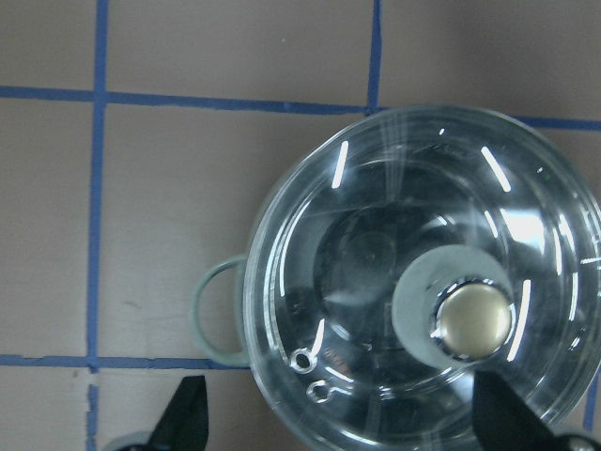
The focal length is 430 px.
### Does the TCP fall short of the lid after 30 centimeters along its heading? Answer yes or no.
No

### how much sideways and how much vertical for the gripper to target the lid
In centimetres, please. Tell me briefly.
That's 6.5 centimeters to the right and 3.3 centimeters up.

